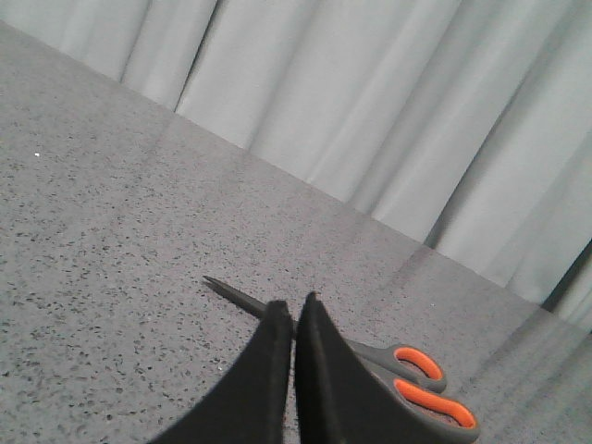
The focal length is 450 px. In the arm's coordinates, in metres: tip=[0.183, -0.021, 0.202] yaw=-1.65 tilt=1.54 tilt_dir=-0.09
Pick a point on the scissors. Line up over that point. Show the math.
Scissors: pixel (398, 361)
Spot straight below the gripper: below the picture
Error right in the picture ≈ 0.141 m
Error up in the picture ≈ 0.160 m
Picture right, in the arm's axes = (cos(yaw), sin(yaw)) = (cos(-1.65), sin(-1.65)) = (-0.079, -0.997)
Picture up, in the arm's axes = (-sin(yaw), cos(yaw)) = (0.997, -0.079)
Move = error right * picture right + error up * picture up = 0.141 * (-0.079, -0.997) + 0.160 * (0.997, -0.079) = (0.148, -0.153) m
Goal = tip + move = (0.183, -0.021) + (0.148, -0.153) = (0.331, -0.174) m
Length of the move = sqrt(0.148^2 + (-0.153)^2) = 0.213 m
Lined up already (within 0.02 m)? 0.213 >= 0.02, so no
